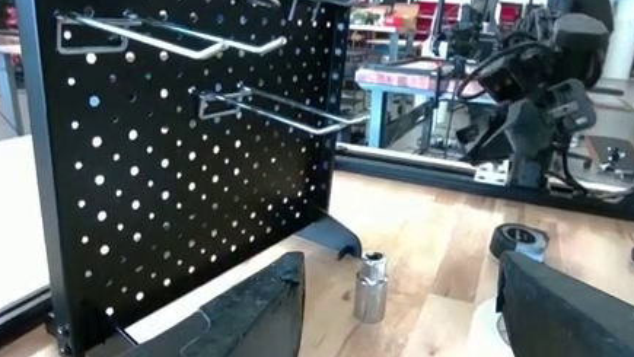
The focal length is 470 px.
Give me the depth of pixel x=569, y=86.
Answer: About 48.6 cm.
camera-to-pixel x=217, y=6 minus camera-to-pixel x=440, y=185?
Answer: About -39.2 cm.
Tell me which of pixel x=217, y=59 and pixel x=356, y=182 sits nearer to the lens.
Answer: Pixel x=217, y=59.
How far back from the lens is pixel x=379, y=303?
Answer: About 39.7 cm.
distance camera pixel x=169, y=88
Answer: About 34.8 cm.
